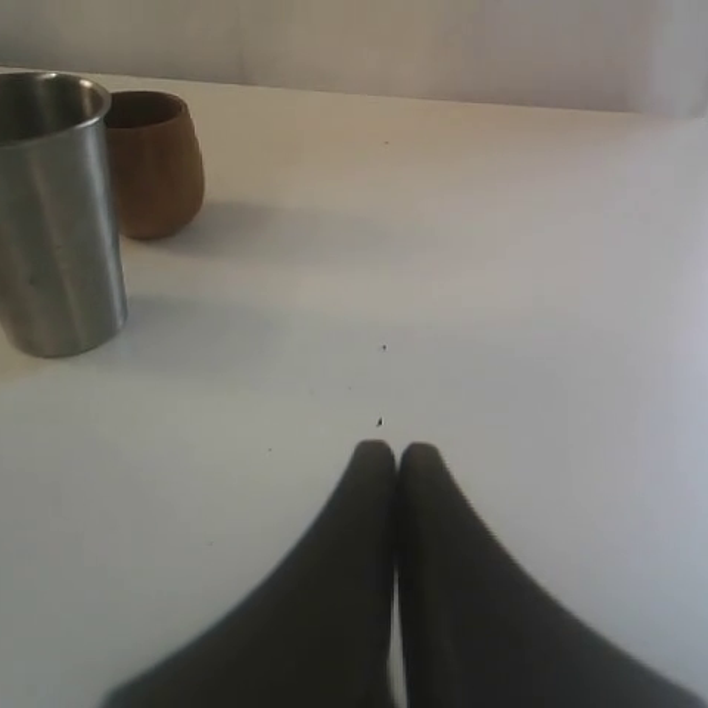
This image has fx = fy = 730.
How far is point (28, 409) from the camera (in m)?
0.334
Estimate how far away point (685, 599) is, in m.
0.267
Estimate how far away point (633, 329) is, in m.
0.403
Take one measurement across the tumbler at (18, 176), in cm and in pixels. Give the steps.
Physical size: about 13.4 cm
Endpoints: (10, 74), (32, 354)
Apparent size = sqrt((32 - 10)^2 + (354 - 74)^2) = 281 px
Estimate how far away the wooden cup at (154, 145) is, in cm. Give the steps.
Physical size: about 9.2 cm
Endpoints: (149, 91), (164, 238)
Apparent size = sqrt((164 - 149)^2 + (238 - 91)^2) = 148 px
Depth = focal length * physical size / apparent size = 730 * 9.2 / 148 = 45.4 cm
